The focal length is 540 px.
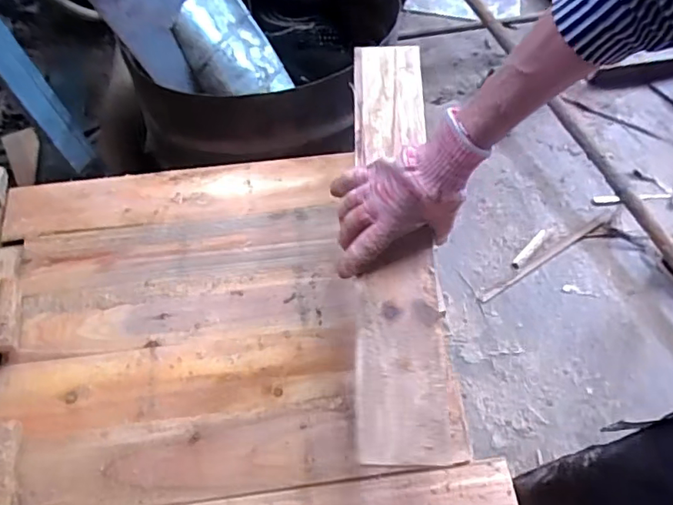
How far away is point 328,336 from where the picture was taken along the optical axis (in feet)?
2.003

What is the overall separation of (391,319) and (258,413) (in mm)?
175

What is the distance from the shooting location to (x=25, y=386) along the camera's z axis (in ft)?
1.905

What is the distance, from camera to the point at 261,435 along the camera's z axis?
554 millimetres

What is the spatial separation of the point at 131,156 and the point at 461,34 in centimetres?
108.3

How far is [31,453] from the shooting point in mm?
548

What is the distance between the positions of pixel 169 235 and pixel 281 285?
15.9cm

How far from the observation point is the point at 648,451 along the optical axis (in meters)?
0.567

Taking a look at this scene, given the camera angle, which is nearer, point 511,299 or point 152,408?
point 152,408

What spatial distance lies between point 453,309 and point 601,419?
0.372 metres

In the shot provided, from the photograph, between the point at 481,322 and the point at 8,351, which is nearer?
the point at 8,351

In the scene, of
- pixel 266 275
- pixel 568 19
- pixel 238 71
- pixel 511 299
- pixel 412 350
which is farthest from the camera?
pixel 511 299

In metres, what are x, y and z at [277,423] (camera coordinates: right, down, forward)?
(-0.061, 0.177, 0.561)

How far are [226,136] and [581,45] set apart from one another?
27.16 inches

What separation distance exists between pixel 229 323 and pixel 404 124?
0.307 metres

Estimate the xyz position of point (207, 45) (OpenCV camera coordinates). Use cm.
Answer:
(-26.2, -41.9, 110.2)

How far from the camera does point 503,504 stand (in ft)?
1.732

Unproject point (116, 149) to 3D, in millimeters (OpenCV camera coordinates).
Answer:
(-572, -267, 1413)

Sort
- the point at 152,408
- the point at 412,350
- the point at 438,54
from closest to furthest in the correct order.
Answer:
the point at 412,350 < the point at 152,408 < the point at 438,54

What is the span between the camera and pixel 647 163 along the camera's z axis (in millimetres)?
1457

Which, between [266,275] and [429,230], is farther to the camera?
[266,275]

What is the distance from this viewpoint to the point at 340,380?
585 mm

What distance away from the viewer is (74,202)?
2.299ft
